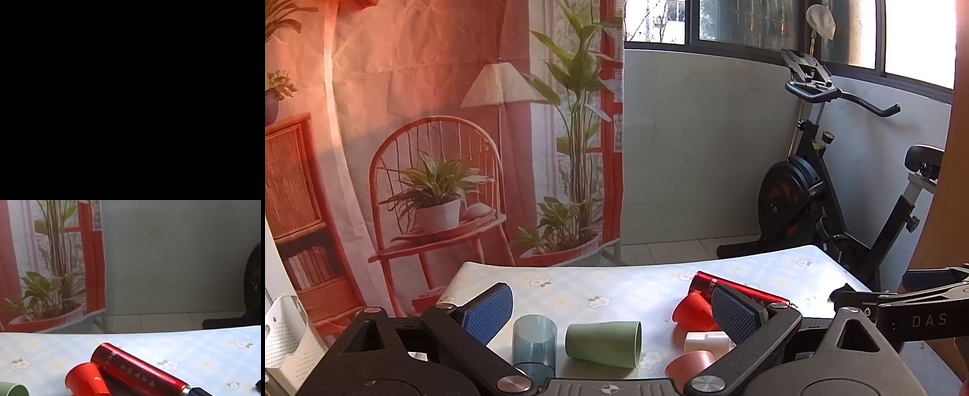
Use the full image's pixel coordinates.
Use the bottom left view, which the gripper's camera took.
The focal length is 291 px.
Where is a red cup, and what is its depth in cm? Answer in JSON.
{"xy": [86, 382], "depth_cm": 46.7}
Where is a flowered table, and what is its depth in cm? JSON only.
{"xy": [144, 341], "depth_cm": 64.8}
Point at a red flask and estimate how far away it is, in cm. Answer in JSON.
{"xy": [139, 375], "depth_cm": 46.8}
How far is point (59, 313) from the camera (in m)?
1.243
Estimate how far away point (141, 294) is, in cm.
160.6
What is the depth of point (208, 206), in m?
1.317
